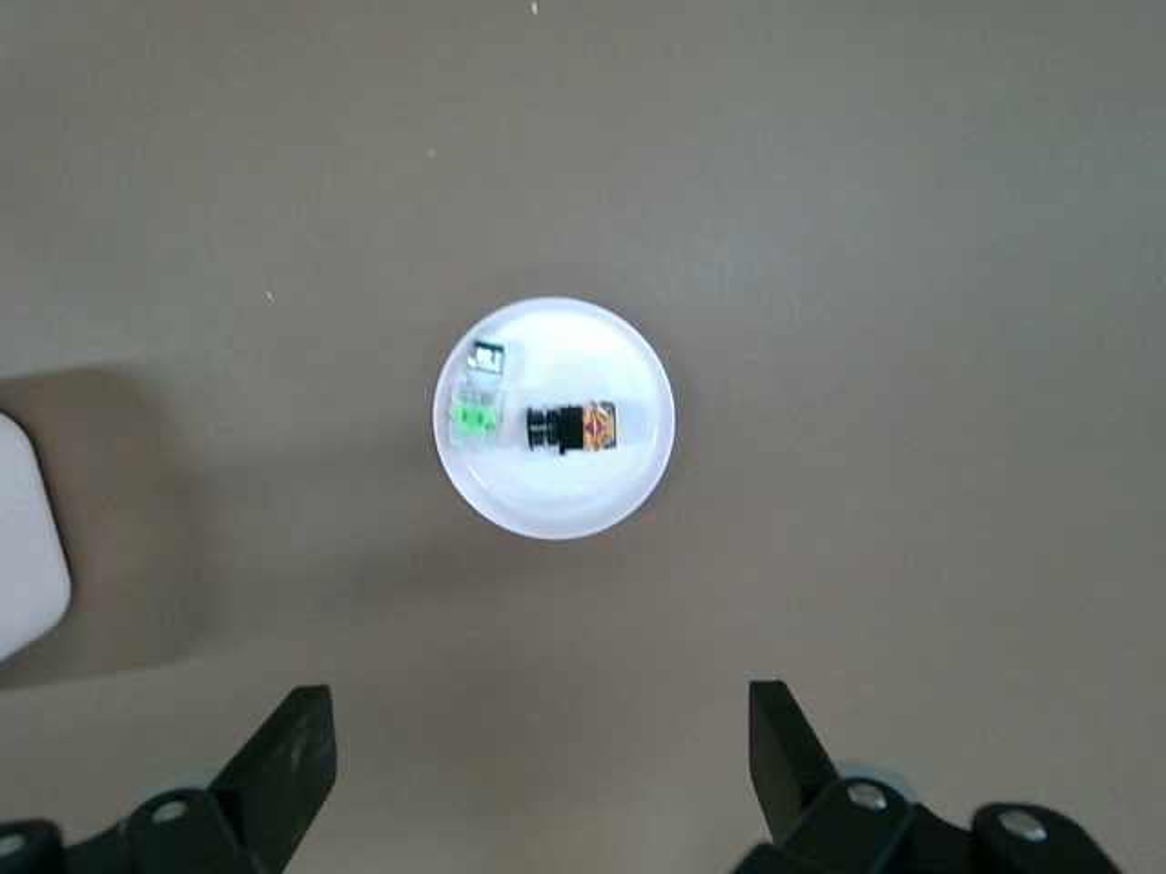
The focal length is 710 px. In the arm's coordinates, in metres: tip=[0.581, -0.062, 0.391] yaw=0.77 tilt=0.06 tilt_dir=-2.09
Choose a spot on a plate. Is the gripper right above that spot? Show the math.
Plate: pixel (572, 354)
Where the gripper would land: (596, 454)
Gap right in the image ~ -0.018 m
Gap up in the image ~ 0.075 m
Image right, in the arm's axes = (cos(yaw), sin(yaw)) = (cos(0.77), sin(0.77)) = (0.718, 0.696)
Image up, in the arm's axes = (-sin(yaw), cos(yaw)) = (-0.696, 0.718)
Move = gap right * image right + gap up * image up = -0.018 * (0.718, 0.696) + 0.075 * (-0.696, 0.718) = (-0.065, 0.041) m
Target = tip + move = (0.581, -0.062) + (-0.065, 0.041) = (0.516, -0.021) m
Length of the move = sqrt((-0.065)**2 + 0.041**2) = 0.077 m
Lined up (within 0.02 m)? 0.077 >= 0.02, so no
